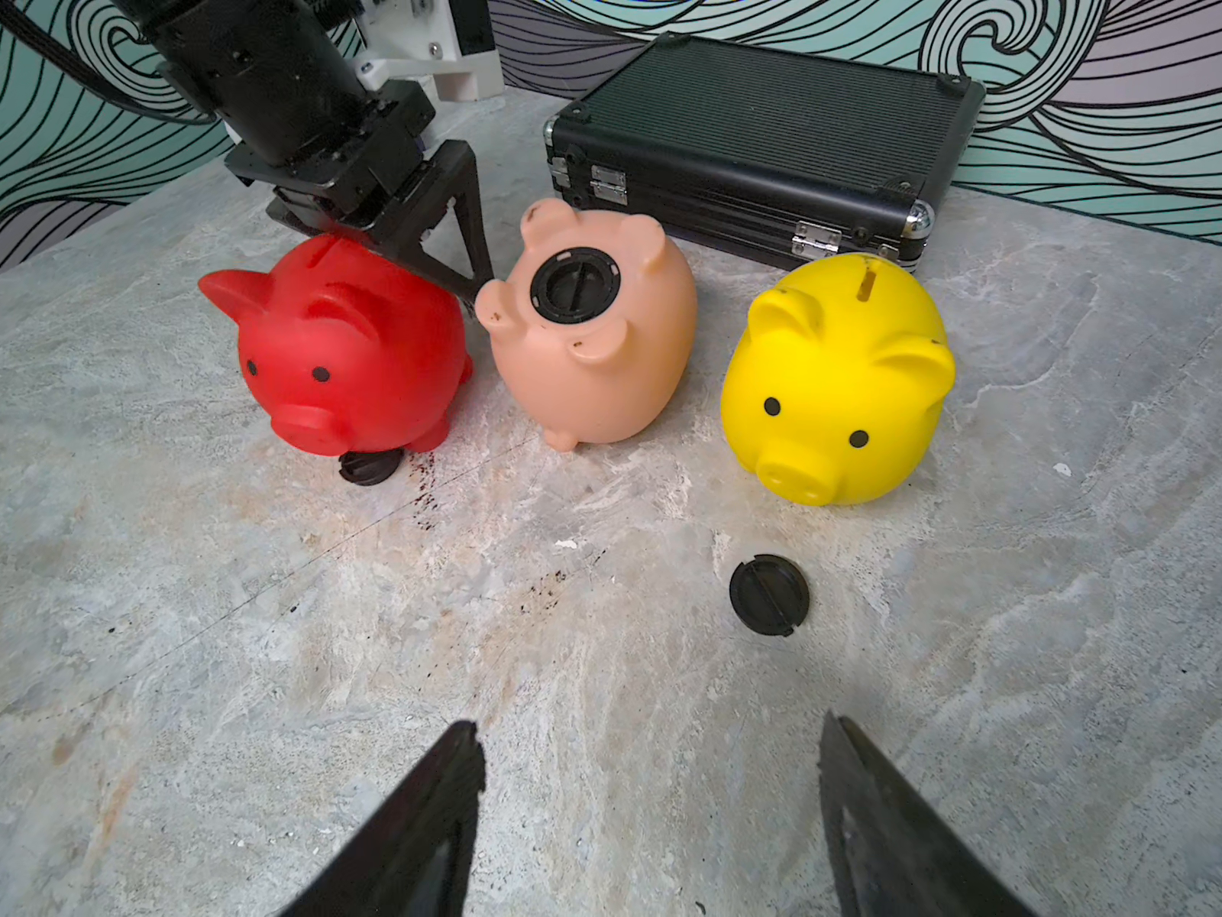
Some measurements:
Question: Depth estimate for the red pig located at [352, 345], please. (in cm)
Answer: 25.0cm.

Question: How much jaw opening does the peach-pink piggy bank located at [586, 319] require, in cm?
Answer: 9.7cm.

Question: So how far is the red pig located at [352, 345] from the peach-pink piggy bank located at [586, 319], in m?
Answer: 0.116m.

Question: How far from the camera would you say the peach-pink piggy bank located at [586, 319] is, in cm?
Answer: 23.8cm.

